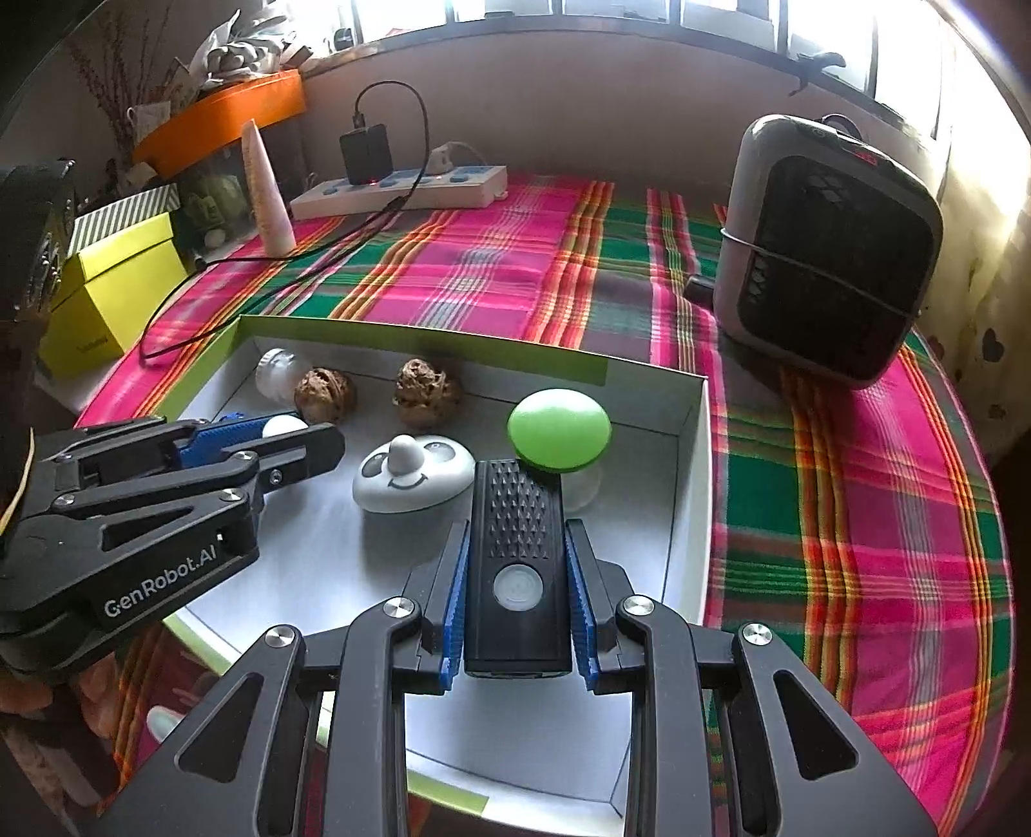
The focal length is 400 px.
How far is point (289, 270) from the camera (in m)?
0.286
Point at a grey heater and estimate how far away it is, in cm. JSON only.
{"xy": [830, 252], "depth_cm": 12.1}
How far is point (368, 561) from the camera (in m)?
0.131
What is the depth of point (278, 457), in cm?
11.7
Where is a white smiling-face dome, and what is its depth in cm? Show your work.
Pixel: (412, 476)
Edges: (414, 437), (414, 511)
Apparent size = 511 - 437 = 74 px
True size ~ 2.4 cm
Distance from the camera = focal length * true size / apparent size = 400 * 2.4 / 74 = 13.0 cm
